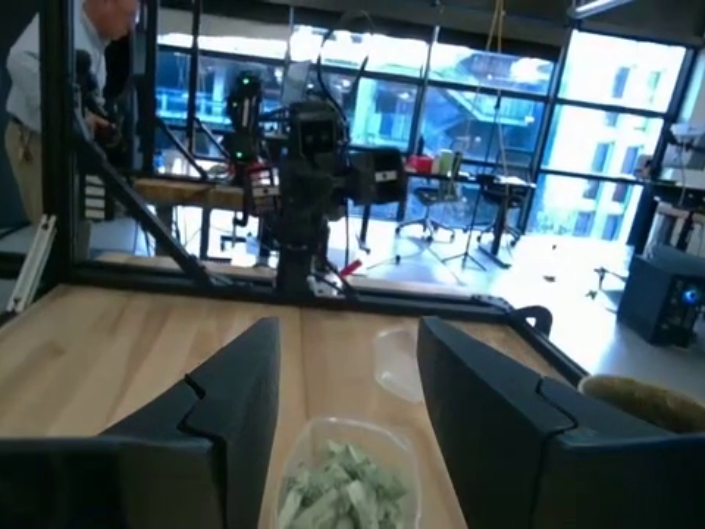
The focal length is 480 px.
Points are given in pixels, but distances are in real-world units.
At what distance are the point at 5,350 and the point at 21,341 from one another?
0.023m

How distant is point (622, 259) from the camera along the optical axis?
4.393 meters

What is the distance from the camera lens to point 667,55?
14.694 feet

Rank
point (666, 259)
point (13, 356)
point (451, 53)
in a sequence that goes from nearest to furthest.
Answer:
1. point (13, 356)
2. point (666, 259)
3. point (451, 53)

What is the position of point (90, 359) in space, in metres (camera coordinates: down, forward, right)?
(0.106, 0.514, -0.294)

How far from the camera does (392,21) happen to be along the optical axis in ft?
13.575

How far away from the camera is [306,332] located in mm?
674

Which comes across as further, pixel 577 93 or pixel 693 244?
pixel 577 93

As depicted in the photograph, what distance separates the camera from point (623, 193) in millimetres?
4613

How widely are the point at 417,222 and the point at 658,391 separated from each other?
170.74 inches

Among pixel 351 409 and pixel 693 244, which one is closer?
pixel 351 409

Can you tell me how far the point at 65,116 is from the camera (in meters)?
0.636

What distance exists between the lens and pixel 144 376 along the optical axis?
0.500m

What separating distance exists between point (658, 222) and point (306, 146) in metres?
4.114

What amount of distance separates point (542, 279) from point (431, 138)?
1541mm

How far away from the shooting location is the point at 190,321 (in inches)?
25.62

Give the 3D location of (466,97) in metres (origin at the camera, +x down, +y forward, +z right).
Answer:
(-1.477, 4.325, 0.999)
